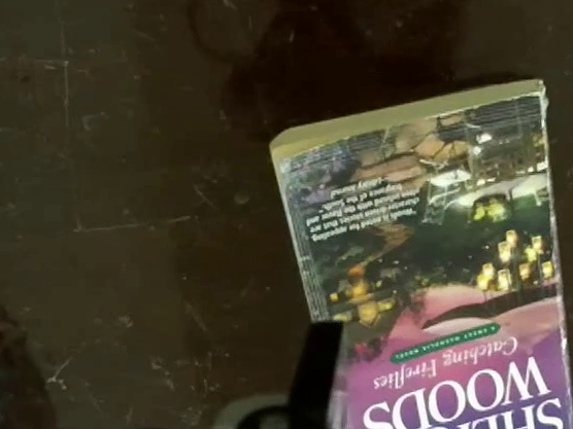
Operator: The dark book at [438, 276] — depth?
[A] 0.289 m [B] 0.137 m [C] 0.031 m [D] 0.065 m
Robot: A
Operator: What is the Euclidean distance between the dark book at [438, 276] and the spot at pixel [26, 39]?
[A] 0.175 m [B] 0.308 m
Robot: A
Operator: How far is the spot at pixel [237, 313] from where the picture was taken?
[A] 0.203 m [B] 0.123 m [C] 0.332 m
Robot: C
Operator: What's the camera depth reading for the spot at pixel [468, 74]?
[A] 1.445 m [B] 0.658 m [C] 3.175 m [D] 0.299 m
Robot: D
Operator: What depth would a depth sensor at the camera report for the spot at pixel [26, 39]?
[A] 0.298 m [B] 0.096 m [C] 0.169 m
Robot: A
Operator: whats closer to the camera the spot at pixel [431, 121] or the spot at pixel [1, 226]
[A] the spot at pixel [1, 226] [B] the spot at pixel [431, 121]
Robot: B
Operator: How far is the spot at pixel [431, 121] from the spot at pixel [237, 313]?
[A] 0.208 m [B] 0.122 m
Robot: B
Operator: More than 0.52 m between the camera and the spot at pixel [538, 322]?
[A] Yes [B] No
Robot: B
